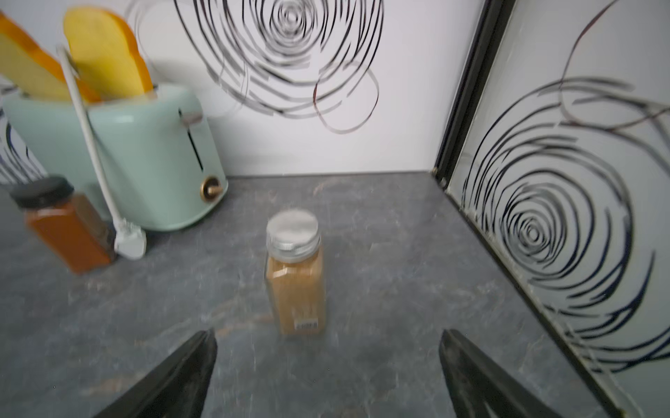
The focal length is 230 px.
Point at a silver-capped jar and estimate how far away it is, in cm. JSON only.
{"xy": [295, 275], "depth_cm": 18.3}
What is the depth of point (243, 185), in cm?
44.0
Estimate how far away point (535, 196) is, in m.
0.315
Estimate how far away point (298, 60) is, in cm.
40.9
